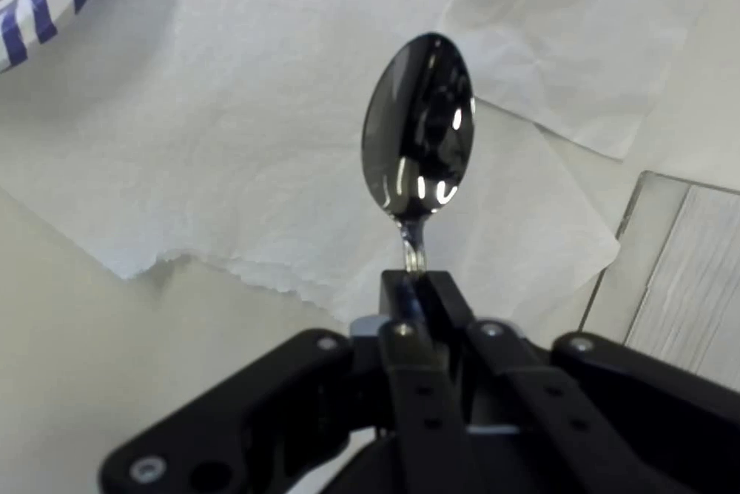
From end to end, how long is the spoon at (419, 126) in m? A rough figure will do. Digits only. 0.06
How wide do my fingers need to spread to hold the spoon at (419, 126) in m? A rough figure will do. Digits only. 0.03
